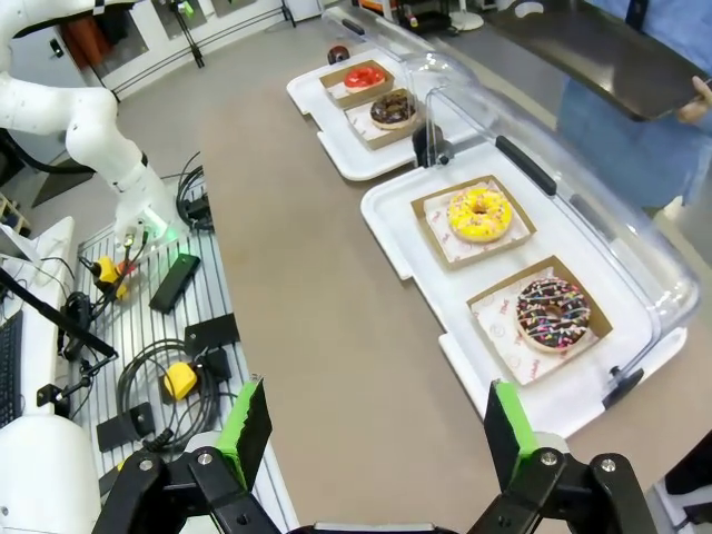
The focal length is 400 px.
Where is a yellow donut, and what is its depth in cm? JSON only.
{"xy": [478, 211], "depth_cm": 57.9}
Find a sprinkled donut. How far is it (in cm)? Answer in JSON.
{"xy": [552, 306], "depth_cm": 43.9}
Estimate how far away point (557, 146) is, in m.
0.395
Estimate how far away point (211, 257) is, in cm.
86.1
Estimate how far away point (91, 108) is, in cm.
65.4
